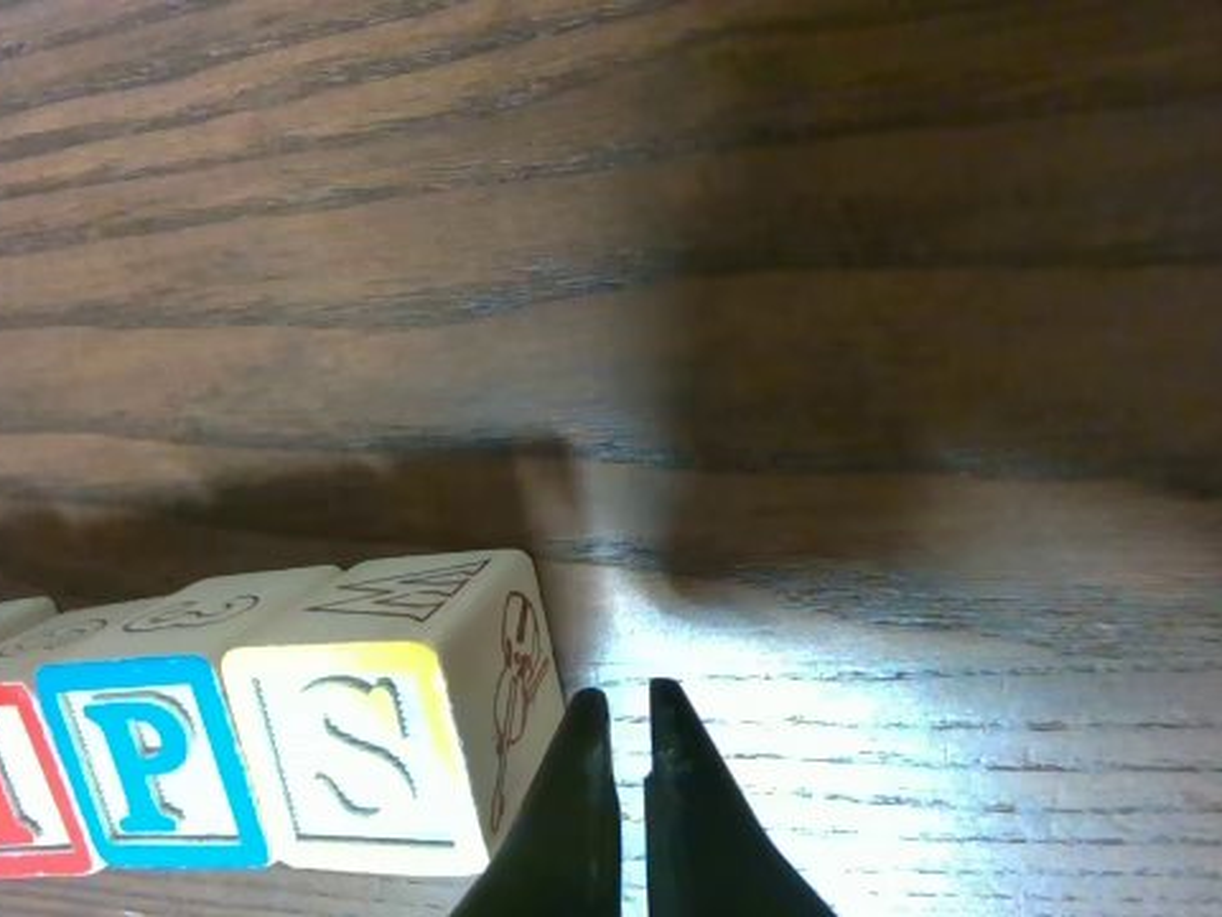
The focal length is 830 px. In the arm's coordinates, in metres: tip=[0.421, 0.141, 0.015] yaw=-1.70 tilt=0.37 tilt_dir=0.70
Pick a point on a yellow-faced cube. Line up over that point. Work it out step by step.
Yellow-faced cube: at (395, 691)
Spot straight below the gripper: (649, 675)
Offset right in the picture ≈ -0.022 m
Offset up in the picture ≈ 0.009 m
Picture right, in the arm's axes = (cos(yaw), sin(yaw)) = (cos(-1.70), sin(-1.70)) = (-0.129, -0.992)
Picture up, in the arm's axes = (-sin(yaw), cos(yaw)) = (0.992, -0.129)
Move = offset right × picture right + offset up × picture up = -0.022 × (-0.129, -0.992) + 0.009 × (0.992, -0.129) = (0.012, 0.021) m
Goal = tip + move = (0.421, 0.141) + (0.012, 0.021) = (0.433, 0.162) m
Distance to move = √(0.012² + 0.021²) = 0.024 m
Already lined up (within 0.02 m)? 0.024 ≥ 0.02, so no
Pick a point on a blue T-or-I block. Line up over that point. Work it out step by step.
Blue T-or-I block: at (136, 711)
Spot straight below the gripper: (649, 675)
Offset right in the picture ≈ -0.060 m
Offset up in the picture ≈ 0.000 m
Picture right, in the arm's axes = (cos(yaw), sin(yaw)) = (cos(-1.70), sin(-1.70)) = (-0.129, -0.992)
Picture up, in the arm's axes = (-sin(yaw), cos(yaw)) = (0.992, -0.129)
Move = offset right × picture right + offset up × picture up = -0.060 × (-0.129, -0.992) + 0.000 × (0.992, -0.129) = (0.008, 0.060) m
Goal = tip + move = (0.421, 0.141) + (0.008, 0.060) = (0.429, 0.201) m
Distance to move = √(0.008² + 0.060²) = 0.061 m
Already lined up (within 0.02 m)? 0.061 ≥ 0.02, so no
